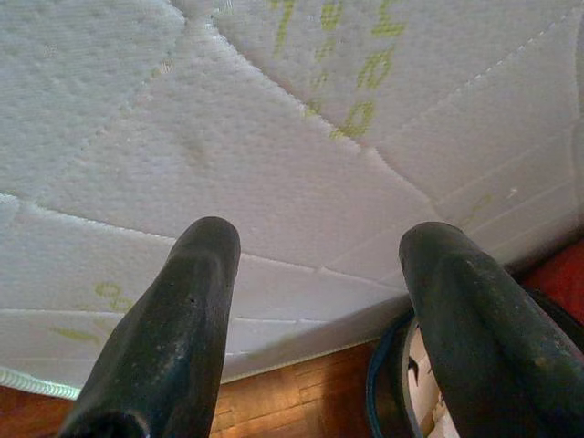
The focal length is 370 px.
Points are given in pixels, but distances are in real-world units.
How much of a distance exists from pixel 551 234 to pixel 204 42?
0.47 metres

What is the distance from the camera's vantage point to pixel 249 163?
0.607 feet

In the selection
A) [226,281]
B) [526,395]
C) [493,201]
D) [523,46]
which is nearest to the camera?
[526,395]

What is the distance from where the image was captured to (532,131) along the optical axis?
0.24m

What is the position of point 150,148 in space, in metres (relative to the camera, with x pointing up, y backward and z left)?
(0.031, -0.158, 0.061)

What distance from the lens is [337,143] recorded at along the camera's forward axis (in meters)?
0.19

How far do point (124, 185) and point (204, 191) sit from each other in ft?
0.13

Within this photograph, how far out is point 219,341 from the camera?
0.08m

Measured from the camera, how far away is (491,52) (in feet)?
0.55

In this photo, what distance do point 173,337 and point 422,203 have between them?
0.25 m

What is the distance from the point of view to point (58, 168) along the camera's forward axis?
0.15 metres

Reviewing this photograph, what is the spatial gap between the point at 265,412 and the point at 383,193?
529mm

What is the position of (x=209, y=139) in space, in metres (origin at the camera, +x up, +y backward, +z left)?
(0.036, -0.163, 0.037)

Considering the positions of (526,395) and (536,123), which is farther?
(536,123)

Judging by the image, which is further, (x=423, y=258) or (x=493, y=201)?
(x=493, y=201)

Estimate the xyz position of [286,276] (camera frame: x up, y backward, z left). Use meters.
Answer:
(-0.050, -0.319, 0.005)

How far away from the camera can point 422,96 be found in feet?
0.59

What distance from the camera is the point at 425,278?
8.6 centimetres

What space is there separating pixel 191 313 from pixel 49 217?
152mm

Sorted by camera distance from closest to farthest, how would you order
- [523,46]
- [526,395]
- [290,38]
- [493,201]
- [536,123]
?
[526,395]
[290,38]
[523,46]
[536,123]
[493,201]

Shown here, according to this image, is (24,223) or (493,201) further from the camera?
(493,201)

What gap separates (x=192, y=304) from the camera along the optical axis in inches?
2.59

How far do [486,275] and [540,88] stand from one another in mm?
183
